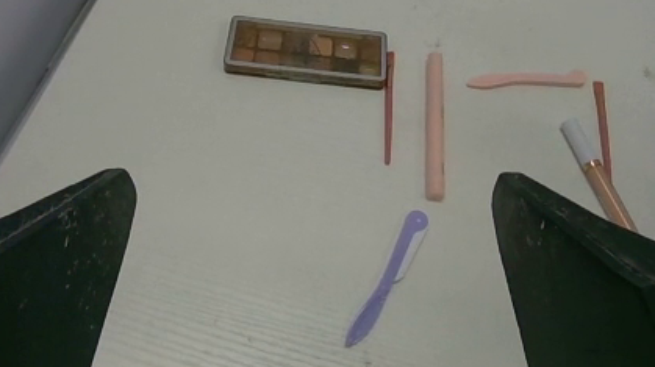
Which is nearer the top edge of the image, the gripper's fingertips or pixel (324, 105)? Pixel (324, 105)
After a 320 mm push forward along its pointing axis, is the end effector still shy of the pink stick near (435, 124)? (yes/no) No
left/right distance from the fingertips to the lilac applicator 40 mm to the right
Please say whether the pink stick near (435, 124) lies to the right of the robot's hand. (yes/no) Yes
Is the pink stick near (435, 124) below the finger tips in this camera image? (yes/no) No
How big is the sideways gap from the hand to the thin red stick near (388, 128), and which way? 44 mm to the right
